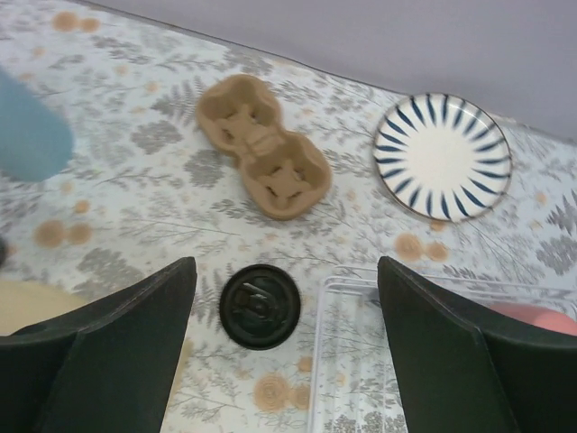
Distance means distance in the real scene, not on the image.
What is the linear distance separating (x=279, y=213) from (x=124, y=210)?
8.87 inches

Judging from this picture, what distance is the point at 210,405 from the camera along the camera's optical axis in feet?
1.43

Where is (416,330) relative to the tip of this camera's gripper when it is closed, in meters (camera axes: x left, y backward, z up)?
(-0.039, 0.046, -0.013)

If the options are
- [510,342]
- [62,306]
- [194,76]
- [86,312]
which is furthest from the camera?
[194,76]

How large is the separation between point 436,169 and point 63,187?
0.54m

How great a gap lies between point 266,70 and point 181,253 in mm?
313

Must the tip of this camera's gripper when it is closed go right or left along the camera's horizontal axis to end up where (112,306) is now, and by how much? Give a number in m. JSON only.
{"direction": "left", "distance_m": 0.045}

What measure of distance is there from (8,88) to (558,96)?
706 millimetres

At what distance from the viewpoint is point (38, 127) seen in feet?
1.46

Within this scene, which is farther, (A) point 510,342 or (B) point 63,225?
(B) point 63,225

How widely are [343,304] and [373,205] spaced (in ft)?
0.48

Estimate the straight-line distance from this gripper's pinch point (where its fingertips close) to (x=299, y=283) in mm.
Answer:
335

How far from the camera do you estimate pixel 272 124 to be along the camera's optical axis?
476mm

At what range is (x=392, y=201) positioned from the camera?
0.51m

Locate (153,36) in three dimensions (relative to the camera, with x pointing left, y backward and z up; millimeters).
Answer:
(220, -572, 299)

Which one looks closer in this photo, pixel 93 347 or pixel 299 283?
pixel 93 347

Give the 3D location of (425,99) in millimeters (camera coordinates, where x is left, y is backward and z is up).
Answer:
(-211, -543, 186)

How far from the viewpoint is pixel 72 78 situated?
0.55 m

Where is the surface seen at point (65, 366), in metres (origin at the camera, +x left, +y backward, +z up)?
(0.041, -0.064, -0.027)

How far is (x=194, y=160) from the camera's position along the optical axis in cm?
51.8

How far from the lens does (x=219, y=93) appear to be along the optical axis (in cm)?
48.3

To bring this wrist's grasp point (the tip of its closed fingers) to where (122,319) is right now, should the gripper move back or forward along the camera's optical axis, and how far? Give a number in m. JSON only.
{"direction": "back", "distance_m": 0.064}

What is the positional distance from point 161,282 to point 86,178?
474 millimetres

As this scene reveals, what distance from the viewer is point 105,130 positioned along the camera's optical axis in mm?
526

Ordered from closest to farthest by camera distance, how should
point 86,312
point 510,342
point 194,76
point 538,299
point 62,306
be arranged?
point 510,342
point 86,312
point 62,306
point 538,299
point 194,76

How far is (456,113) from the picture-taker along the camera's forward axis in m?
0.54

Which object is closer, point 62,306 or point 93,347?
point 93,347
